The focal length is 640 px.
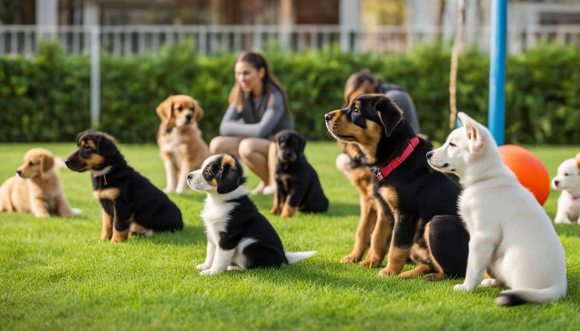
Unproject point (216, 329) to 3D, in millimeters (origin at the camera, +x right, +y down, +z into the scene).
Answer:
(-413, 924, 3578)

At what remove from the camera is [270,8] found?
26703 millimetres

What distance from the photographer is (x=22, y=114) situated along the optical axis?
1570 cm

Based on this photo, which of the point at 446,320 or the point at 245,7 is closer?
the point at 446,320

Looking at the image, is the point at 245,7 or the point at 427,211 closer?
the point at 427,211

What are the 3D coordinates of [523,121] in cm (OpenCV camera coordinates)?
(581, -109, 1589)

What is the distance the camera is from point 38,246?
19.5ft

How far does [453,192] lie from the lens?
477 cm

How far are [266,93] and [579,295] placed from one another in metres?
5.80

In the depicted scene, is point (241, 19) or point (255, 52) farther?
point (241, 19)

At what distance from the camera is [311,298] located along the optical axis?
13.7 ft

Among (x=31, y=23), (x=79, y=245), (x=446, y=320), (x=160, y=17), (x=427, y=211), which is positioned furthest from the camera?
(x=160, y=17)

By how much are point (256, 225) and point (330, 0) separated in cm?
1925

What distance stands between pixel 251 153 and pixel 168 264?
156 inches

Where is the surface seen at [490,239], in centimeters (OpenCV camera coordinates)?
(128, 47, 405)

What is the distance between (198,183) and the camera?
15.9ft

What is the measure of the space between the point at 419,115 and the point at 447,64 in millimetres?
1389

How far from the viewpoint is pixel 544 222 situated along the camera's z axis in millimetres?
4023

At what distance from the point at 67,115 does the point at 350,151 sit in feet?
37.7

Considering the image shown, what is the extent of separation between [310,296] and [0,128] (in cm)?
1373

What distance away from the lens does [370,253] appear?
17.3 feet

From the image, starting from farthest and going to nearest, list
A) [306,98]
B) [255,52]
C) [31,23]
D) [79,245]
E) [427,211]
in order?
[31,23] → [306,98] → [255,52] → [79,245] → [427,211]

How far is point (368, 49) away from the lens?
1703 cm
